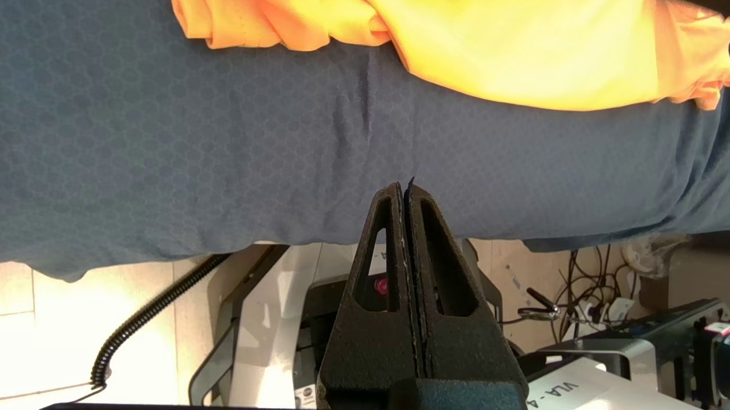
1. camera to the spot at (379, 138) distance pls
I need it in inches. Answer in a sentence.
The depth of the spot at (379, 138) is 9.1 in.
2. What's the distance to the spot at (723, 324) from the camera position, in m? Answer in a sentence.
Looking through the camera, the spot at (723, 324) is about 0.489 m away.
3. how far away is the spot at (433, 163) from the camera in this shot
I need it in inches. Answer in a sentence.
From the lens, the spot at (433, 163) is about 10.3 in away.
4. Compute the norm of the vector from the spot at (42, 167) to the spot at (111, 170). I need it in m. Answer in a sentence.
A straight line from the spot at (42, 167) to the spot at (111, 170) would be 0.025 m long.
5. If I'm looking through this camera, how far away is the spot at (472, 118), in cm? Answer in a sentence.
The z-distance from the camera to the spot at (472, 118) is 26.1 cm.
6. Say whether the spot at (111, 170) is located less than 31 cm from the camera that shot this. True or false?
true
